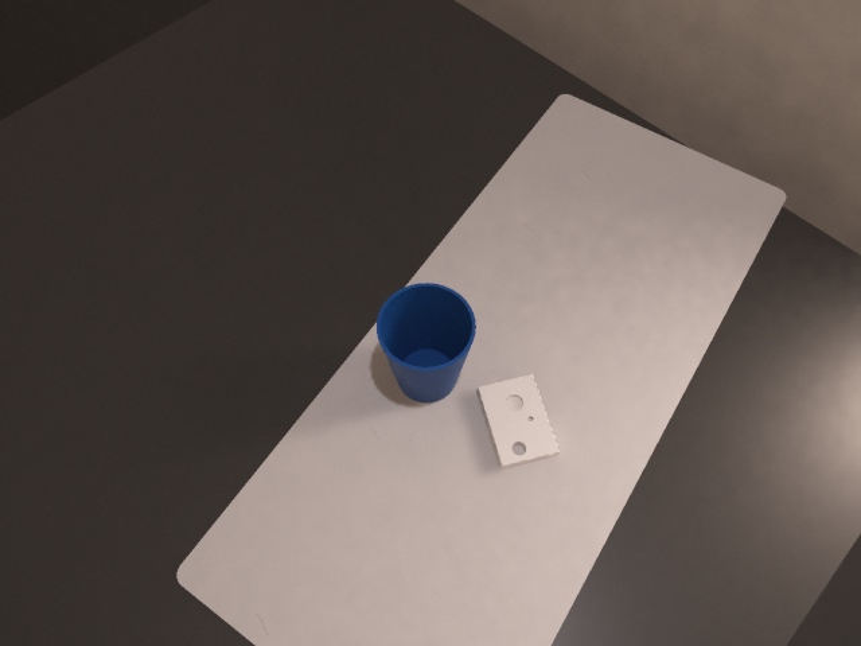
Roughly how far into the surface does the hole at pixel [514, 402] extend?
0.3 centimetres.
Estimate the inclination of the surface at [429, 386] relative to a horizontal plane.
83°.
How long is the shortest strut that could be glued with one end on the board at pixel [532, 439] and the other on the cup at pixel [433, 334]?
2.0 centimetres.
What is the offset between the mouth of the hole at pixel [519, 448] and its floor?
1.1 centimetres.
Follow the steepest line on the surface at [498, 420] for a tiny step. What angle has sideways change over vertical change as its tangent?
90°.
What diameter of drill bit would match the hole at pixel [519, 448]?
1.3 centimetres.
